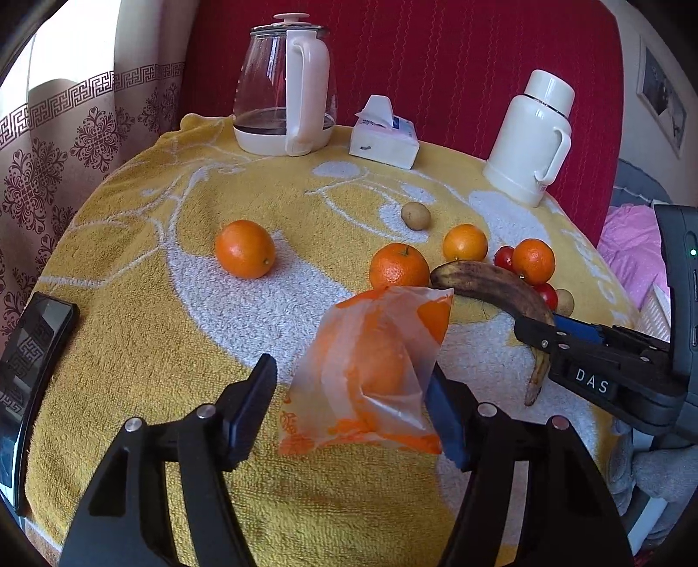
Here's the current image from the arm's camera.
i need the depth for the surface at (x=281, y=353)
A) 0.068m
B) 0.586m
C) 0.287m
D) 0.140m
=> D
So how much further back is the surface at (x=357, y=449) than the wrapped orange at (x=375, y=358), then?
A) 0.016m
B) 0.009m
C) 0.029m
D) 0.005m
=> C
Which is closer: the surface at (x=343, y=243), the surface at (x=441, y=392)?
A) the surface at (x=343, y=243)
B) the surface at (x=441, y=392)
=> B
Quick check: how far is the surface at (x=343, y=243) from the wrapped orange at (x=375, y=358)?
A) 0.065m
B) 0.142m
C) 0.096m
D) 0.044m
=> B
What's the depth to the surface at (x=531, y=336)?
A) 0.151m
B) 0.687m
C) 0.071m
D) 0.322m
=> A
